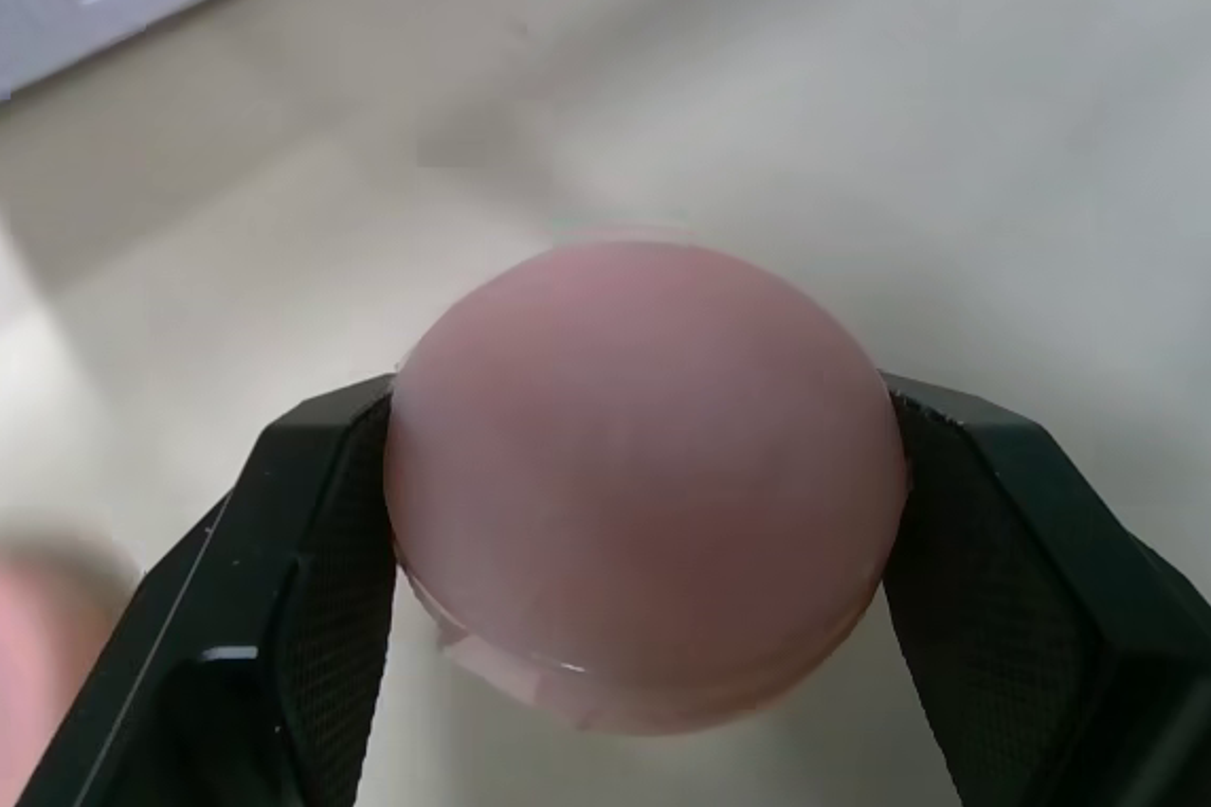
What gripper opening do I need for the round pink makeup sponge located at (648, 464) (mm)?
51 mm
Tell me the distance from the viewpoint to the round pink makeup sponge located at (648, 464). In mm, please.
78 mm
